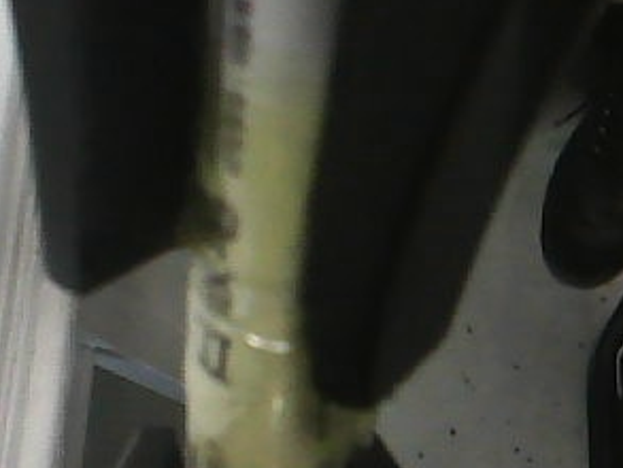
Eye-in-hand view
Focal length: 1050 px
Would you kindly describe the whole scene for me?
A blurry close-up shows a pale, yellowish object with dark markings between two dark gripper fingers. Behind it is a light grey, speckled floor, with what looks like a dark shoe at the right edge. A pale, streaky surface runs along the left edge.
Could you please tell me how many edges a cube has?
12 edges
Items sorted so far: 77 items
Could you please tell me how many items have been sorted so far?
77 items
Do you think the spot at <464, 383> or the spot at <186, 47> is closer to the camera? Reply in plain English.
The spot at <186, 47> is nearer.
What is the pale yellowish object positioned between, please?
Two dark gripper fingers
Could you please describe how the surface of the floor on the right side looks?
It is light grey with small dark specks scattered across it.
